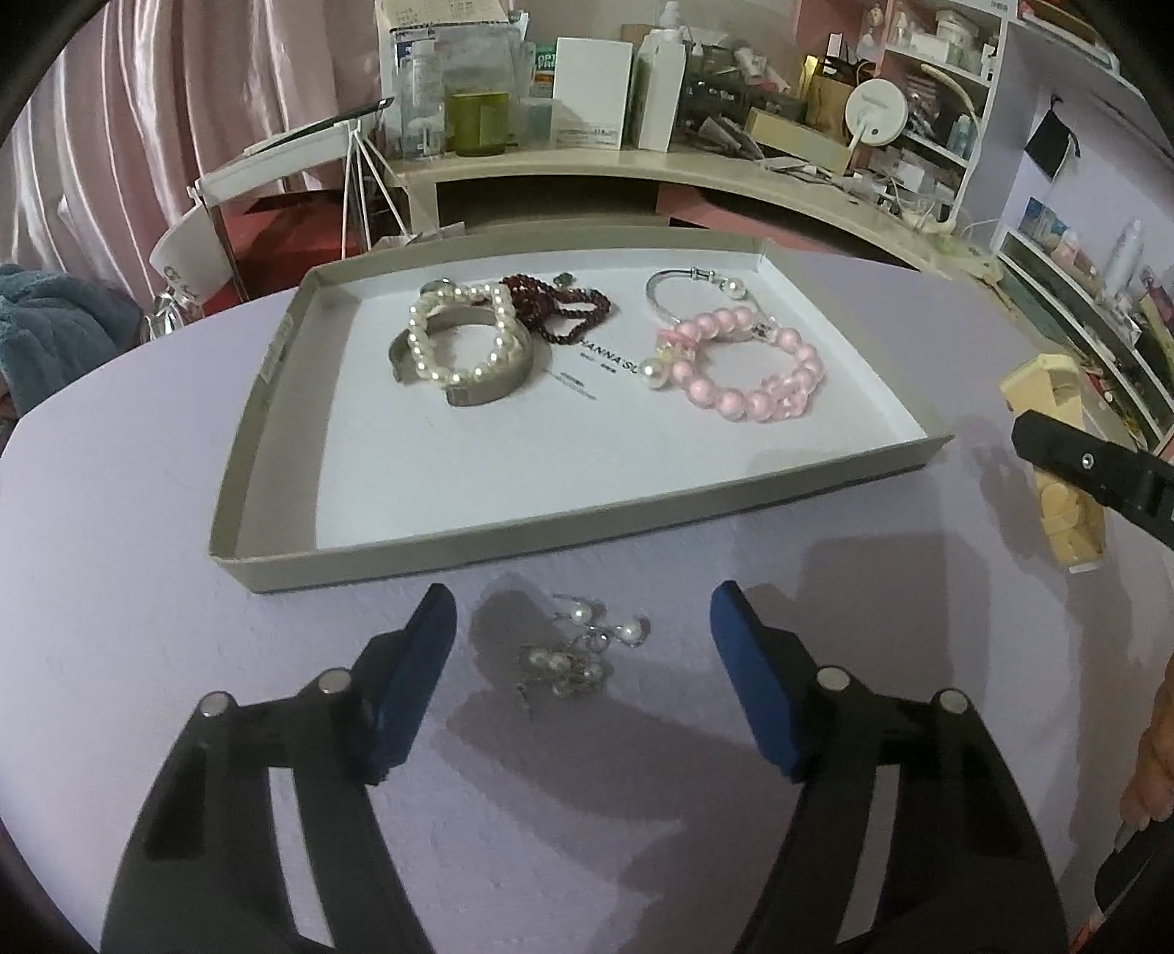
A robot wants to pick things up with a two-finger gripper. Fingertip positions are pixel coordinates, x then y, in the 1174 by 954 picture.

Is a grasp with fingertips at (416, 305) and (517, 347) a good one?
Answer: No

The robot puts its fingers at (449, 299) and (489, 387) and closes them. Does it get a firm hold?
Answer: No

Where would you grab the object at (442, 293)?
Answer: [[387, 363], [540, 315]]

